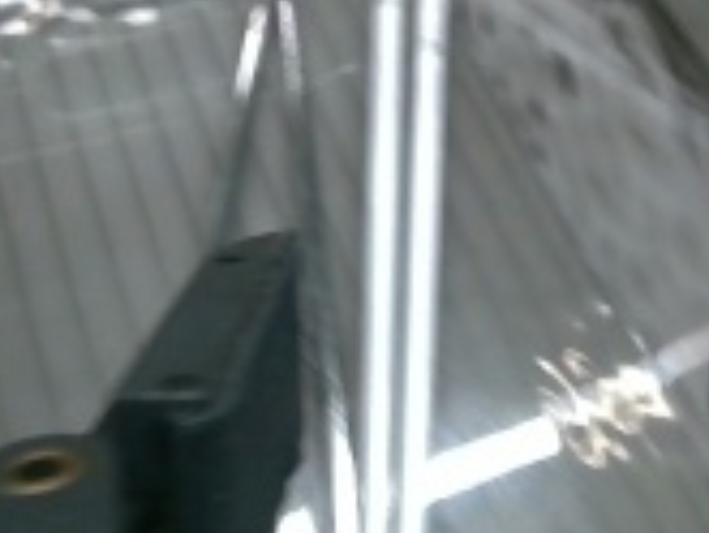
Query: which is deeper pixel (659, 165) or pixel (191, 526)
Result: Pixel (659, 165)
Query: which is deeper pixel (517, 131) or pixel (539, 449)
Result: Pixel (517, 131)
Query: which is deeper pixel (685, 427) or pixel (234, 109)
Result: Pixel (234, 109)
